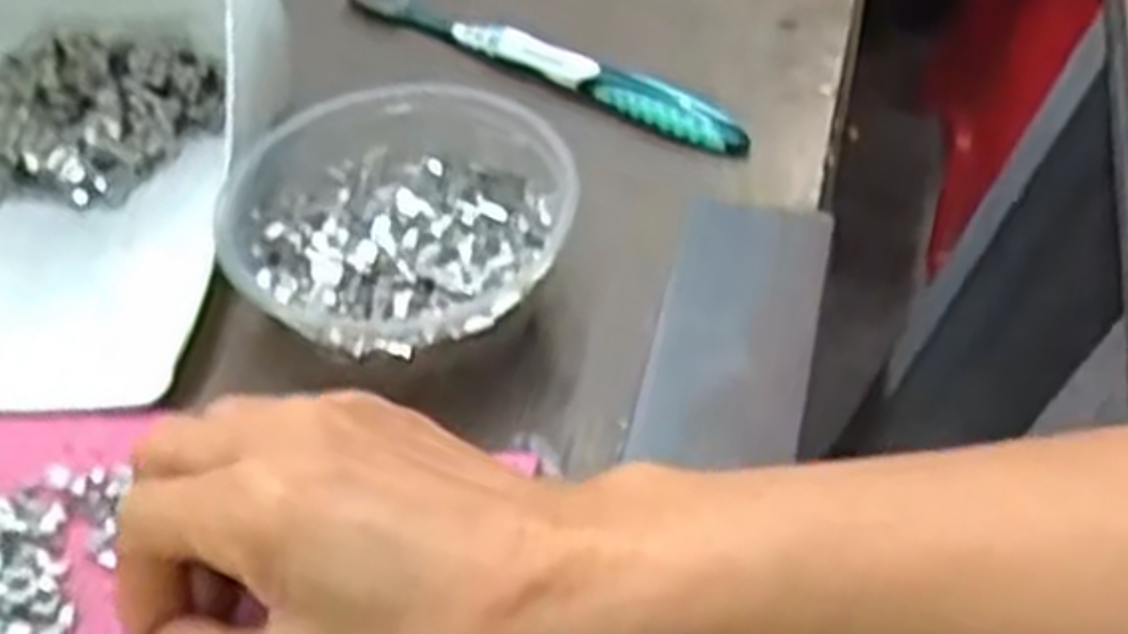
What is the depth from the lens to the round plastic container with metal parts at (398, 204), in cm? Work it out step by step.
Edge pixels: (215, 221), (573, 221)
Physical span parallel to the image plane ≈ 11.1 cm
Apparent span = 573 - 215 = 358 px
Focal length ≈ 1470 px
Distance = focal length * physical span / apparent span = 1470 * 11.1 / 358 = 45.6 cm
